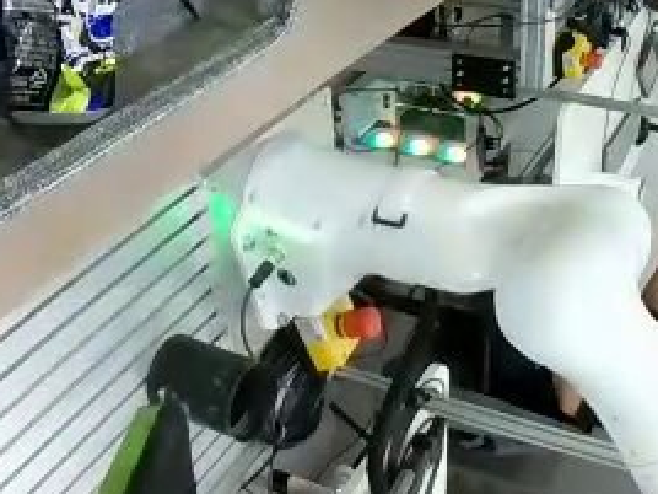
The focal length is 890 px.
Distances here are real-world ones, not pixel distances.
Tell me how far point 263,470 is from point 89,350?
0.425 m

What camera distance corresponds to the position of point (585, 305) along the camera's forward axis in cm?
71.1

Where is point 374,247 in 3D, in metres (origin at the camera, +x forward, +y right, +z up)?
(0.854, 0.043, 0.000)

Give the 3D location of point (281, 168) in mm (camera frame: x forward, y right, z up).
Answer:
(900, -49, 79)

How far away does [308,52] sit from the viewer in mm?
687

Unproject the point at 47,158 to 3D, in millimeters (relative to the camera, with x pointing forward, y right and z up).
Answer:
(385, -126, 38)

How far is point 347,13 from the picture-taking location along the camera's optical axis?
2.393 feet

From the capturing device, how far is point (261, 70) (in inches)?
25.07

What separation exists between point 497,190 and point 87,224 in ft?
1.455

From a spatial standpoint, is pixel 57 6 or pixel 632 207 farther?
pixel 632 207

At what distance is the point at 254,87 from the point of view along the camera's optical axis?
0.634m

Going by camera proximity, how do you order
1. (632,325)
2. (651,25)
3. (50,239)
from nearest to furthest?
1. (50,239)
2. (632,325)
3. (651,25)

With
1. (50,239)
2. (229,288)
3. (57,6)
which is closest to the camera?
(57,6)

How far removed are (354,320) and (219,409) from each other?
9.78 inches

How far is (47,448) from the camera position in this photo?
736 mm

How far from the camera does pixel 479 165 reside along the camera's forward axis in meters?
2.527

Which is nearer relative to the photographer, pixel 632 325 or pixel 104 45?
pixel 104 45

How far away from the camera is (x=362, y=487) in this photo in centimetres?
111.7

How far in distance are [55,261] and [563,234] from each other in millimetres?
445

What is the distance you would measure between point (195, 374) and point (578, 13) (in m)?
1.394

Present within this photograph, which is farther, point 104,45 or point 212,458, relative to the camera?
point 212,458

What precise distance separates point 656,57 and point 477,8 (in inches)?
38.89

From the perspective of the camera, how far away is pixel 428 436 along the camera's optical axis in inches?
48.89
